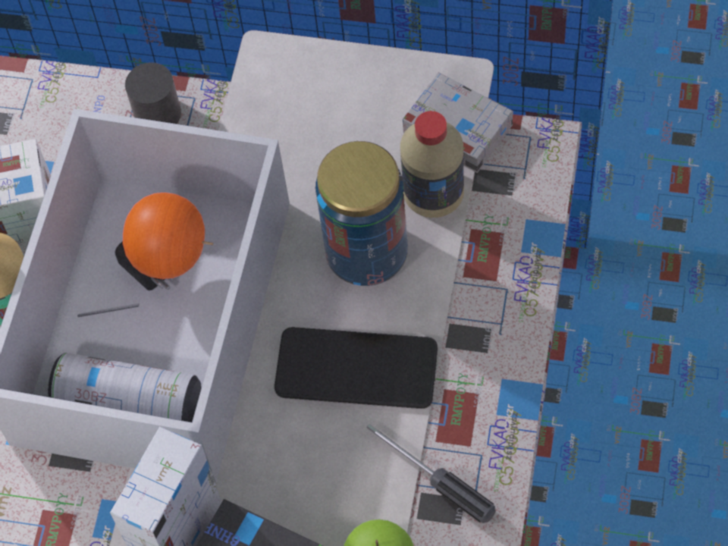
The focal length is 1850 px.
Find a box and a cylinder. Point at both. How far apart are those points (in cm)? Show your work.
Box: at (465, 117), depth ≈ 183.9 cm
Cylinder: at (153, 93), depth ≈ 184.1 cm
Difference across the image ≈ 31.1 cm
Depth difference = 184.1 − 183.9 = 0.2 cm
Total distance = √(difference across the image² + depth difference²) = √(31.1² + 0.2²) = 31.1 cm
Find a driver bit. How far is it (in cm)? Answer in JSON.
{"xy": [108, 310], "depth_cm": 178.6}
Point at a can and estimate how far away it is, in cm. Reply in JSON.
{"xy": [124, 387], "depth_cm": 169.2}
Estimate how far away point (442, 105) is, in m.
1.847
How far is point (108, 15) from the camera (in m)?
2.421
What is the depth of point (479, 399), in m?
1.730
